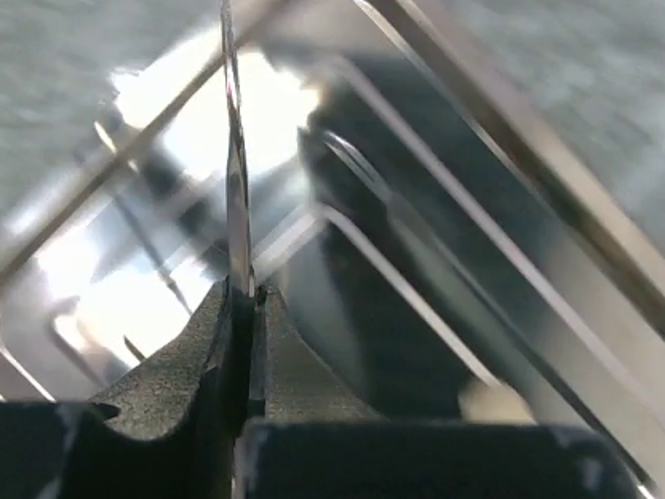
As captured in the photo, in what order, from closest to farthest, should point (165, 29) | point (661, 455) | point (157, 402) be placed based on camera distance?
1. point (157, 402)
2. point (165, 29)
3. point (661, 455)

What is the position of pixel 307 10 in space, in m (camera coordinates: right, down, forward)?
(-0.010, -0.097, 0.249)

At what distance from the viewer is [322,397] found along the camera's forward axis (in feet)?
0.274

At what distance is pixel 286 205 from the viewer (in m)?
0.265

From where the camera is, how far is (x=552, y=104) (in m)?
0.263

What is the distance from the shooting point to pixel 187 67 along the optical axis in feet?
0.816

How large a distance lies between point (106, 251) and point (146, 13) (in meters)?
0.102

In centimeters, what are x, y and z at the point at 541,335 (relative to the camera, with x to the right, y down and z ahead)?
(8.9, 3.7, 28.1)

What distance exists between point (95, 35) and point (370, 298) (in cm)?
16.1

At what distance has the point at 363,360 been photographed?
279 mm

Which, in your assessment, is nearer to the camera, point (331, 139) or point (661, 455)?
point (331, 139)

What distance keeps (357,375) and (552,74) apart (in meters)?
0.151

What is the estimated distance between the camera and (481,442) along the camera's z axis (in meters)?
0.035

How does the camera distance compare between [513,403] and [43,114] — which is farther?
[513,403]

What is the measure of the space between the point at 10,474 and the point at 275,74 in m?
0.238

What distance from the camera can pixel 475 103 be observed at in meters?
0.256

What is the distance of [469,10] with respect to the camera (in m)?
0.254

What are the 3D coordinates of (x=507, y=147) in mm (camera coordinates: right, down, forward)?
(71, -42, 261)

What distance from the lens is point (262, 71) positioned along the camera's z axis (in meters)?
0.253

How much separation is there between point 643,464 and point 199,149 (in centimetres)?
24.0

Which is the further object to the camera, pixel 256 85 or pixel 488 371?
pixel 488 371

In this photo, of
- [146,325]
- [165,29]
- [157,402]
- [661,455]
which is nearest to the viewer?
[157,402]

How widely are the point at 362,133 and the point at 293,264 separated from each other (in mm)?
63
